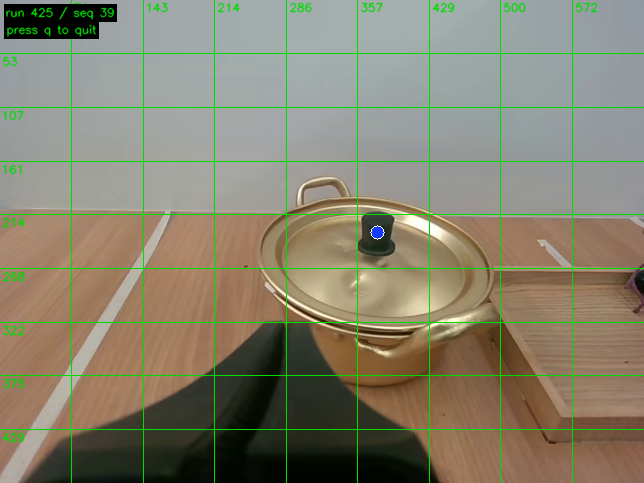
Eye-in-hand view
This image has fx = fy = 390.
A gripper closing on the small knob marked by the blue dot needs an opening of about 0.021 metres.
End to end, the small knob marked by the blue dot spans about 0.032 metres.
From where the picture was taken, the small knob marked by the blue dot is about 0.273 metres away.
